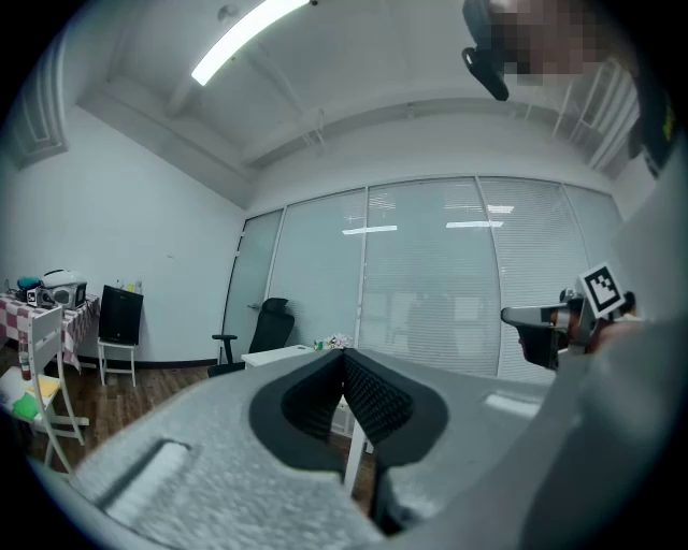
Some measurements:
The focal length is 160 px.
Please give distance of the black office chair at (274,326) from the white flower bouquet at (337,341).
approximately 73.8 centimetres
